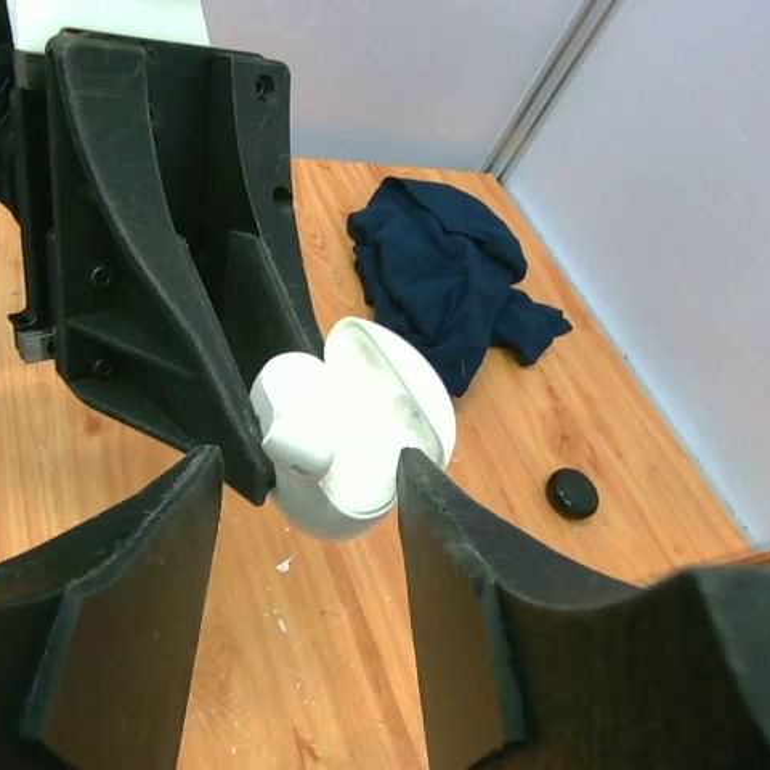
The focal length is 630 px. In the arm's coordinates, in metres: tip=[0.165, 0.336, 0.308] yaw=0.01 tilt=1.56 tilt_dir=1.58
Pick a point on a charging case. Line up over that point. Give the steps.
Charging case: at (337, 416)
Going straight down, the gripper lands at: (308, 462)
Offset right in the picture ≈ 0.005 m
Offset up in the picture ≈ 0.009 m
Picture right, in the arm's axes = (cos(yaw), sin(yaw)) = (cos(0.01), sin(0.01)) = (1.000, 0.010)
Picture up, in the arm's axes = (-sin(yaw), cos(yaw)) = (-0.010, 1.000)
Move = offset right × picture right + offset up × picture up = 0.005 × (1.000, 0.010) + 0.009 × (-0.010, 1.000) = (0.005, 0.009) m
Target = tip + move = (0.165, 0.336) + (0.005, 0.009) = (0.170, 0.345) m
Length of the move = √(0.005² + 0.009²) = 0.010 m
Lined up to begin with (within 0.02 m)? 0.010 < 0.02, so yes
